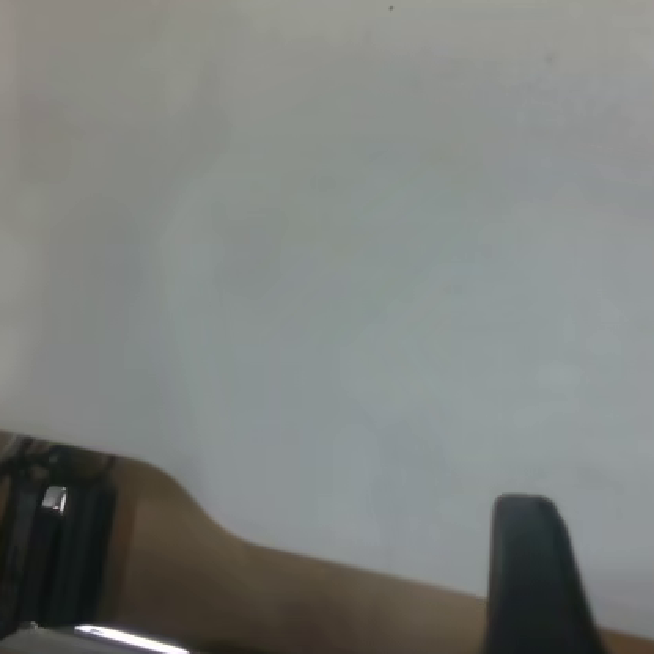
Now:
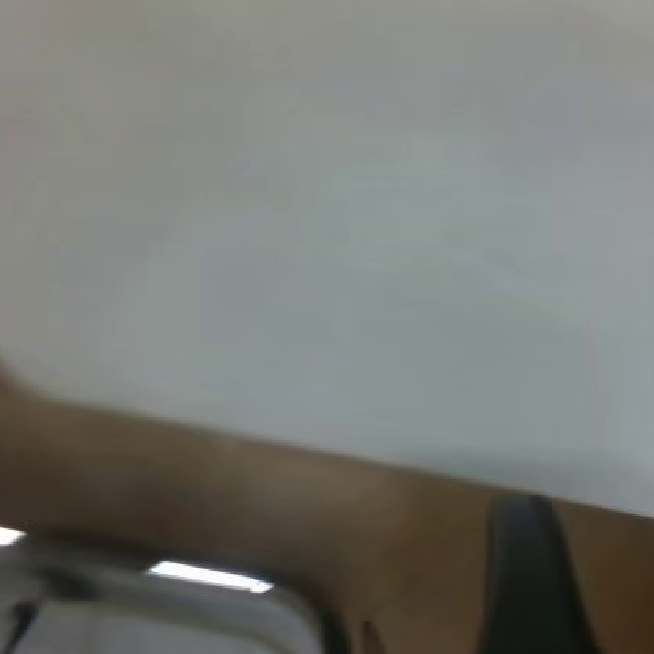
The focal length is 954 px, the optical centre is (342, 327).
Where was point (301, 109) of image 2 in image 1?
[447, 289]
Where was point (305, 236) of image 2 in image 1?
[453, 402]
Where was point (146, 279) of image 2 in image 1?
[313, 441]
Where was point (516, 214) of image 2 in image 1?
[650, 381]
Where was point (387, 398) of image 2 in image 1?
hidden
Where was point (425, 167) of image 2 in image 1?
[562, 338]
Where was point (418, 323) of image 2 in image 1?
[561, 482]
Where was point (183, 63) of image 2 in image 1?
[344, 252]
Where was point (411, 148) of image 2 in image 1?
[548, 321]
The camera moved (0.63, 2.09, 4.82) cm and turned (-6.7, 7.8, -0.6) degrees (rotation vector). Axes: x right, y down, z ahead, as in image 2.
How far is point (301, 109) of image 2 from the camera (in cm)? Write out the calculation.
Same point in image 1: (447, 289)
Lens distortion: small
With the camera's turn undone = (447, 289) rotated by (6.7, -7.8, 0.6) degrees = (318, 177)
Parallax in y = 177 − 109 = 68 px
Pixels from centre = 177 − 327 = -150 px
Depth = (focal length × move down − pixels from centre × move ahead) / parallax = (954 × 2.09 − (-150) × 4.82) / 68 = (1993.86 − (-723)) / 68 = 2716.86 / 68 = 40.0 cm
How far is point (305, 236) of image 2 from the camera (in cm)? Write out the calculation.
Same point in image 1: (453, 402)
Lens distortion: small
With the camera's turn undone = (453, 402) rotated by (6.7, -7.8, 0.6) degrees = (322, 290)
Parallax in y = 290 − 236 = 54 px
Pixels from centre = 290 − 327 = -37 px
Depth = (focal length × move down − pixels from centre × move ahead) / parallax = (954 × 2.09 − (-37) × 4.82) / 54 = (1993.86 − (-178.34)) / 54 = 2172.2 / 54 = 40.2 cm
